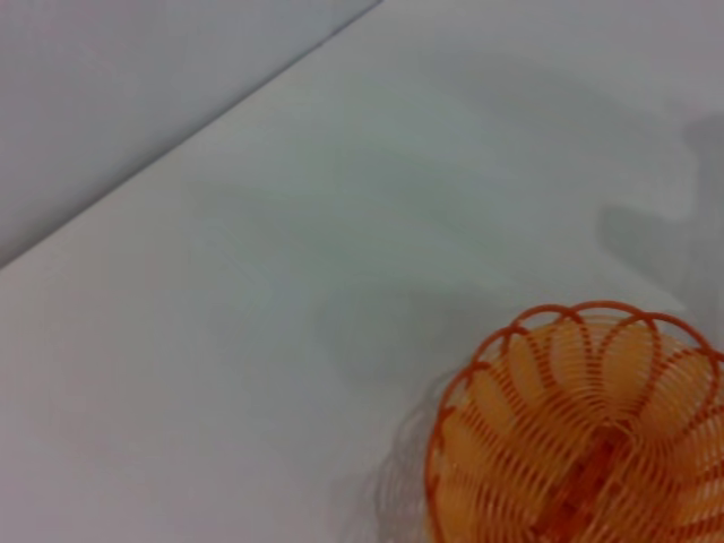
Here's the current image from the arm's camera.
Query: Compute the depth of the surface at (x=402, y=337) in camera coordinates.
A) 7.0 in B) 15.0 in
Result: B
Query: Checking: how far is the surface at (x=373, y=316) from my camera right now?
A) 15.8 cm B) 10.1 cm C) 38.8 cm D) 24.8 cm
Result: C
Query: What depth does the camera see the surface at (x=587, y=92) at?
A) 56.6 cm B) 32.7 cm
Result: A
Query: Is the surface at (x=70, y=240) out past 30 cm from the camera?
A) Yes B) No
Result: A
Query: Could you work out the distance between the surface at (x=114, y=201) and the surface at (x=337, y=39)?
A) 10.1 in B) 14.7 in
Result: A
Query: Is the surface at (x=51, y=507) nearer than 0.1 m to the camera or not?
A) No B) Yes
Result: A
